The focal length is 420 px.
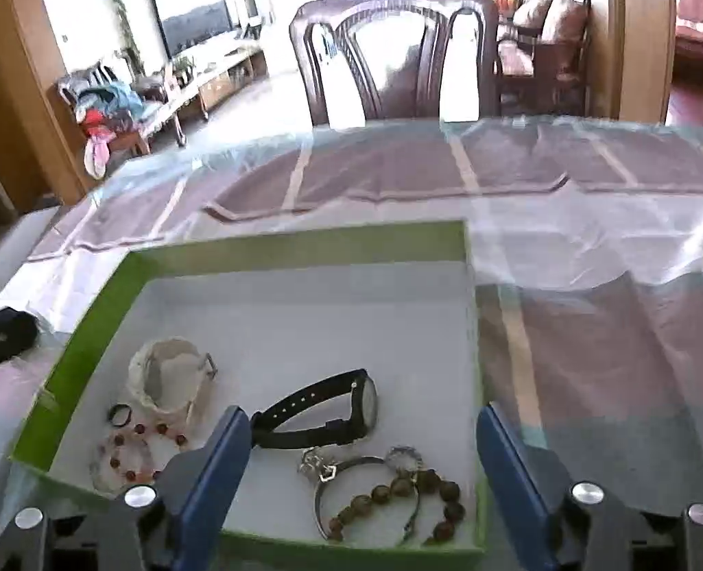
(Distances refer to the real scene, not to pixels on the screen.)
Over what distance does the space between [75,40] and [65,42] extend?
0.354ft

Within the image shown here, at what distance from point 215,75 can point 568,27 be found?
10.118 feet

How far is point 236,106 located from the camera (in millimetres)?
3649

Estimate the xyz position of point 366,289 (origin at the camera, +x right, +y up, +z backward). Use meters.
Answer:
(0.011, -0.003, -0.317)

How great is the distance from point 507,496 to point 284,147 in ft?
1.924

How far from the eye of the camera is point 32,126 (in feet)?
8.075

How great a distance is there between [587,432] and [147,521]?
0.774ft

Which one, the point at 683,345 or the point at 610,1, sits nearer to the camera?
the point at 683,345

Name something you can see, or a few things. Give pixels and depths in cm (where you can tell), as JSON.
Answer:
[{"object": "thin silver bangle", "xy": [332, 476]}, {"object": "red-bead bracelet", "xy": [133, 448]}, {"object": "dark wooden chair", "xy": [400, 57], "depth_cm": 79.9}, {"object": "green box", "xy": [263, 253], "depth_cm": 30.7}, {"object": "brown-bead bracelet", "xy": [428, 503]}, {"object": "white bangle", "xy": [167, 373]}]

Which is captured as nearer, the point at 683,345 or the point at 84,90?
the point at 683,345

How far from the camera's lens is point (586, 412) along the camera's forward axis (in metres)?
0.221

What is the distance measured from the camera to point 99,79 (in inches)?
104.80

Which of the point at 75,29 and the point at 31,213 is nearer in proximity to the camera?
the point at 75,29

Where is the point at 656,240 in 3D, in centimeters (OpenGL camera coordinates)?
(28.4, 4.5, -32.0)

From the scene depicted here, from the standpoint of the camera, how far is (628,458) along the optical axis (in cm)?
19.1

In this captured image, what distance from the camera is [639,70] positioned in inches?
57.26

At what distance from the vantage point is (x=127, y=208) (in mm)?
574

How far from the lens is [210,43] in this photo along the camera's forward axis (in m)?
3.864
